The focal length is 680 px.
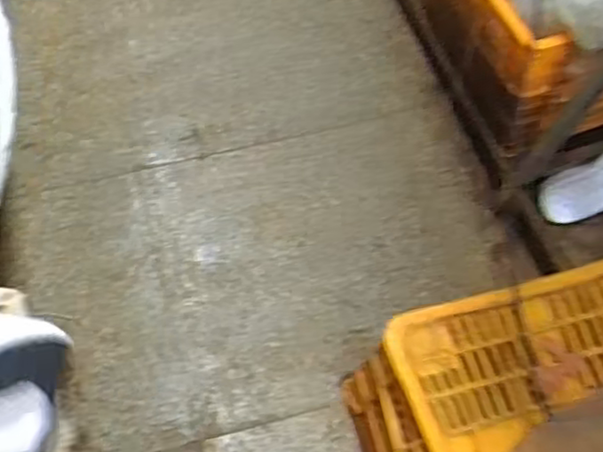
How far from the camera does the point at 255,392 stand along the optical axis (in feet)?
4.595

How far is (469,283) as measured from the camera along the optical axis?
1.621m

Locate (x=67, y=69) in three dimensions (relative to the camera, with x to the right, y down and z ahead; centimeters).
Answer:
(-62.4, -41.6, 173.5)

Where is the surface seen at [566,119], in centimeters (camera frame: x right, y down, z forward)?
(51.3, -21.3, 141.0)

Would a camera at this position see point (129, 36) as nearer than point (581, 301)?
No

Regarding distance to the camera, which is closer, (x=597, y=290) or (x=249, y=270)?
(x=597, y=290)

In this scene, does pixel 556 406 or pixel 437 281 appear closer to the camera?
pixel 556 406

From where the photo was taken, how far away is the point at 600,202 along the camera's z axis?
1.657 metres

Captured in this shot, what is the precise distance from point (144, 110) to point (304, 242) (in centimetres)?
51.5

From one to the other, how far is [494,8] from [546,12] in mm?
103

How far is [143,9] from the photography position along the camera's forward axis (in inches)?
73.54

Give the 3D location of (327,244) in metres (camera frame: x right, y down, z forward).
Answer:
(0.054, 0.040, 1.561)

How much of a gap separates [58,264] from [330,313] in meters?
0.605

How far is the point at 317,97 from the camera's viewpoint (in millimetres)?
1754

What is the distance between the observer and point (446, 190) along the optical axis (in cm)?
160.3

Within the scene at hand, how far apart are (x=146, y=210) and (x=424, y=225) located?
645mm

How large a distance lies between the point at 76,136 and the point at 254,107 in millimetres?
451

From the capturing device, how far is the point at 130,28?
1.830 metres

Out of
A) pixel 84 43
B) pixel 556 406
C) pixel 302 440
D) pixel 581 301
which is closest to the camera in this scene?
pixel 556 406

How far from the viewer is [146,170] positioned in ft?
5.164

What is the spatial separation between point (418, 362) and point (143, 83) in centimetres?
98.1

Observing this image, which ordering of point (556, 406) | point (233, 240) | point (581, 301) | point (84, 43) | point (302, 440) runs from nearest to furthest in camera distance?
1. point (556, 406)
2. point (581, 301)
3. point (302, 440)
4. point (233, 240)
5. point (84, 43)

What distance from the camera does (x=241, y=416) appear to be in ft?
4.516
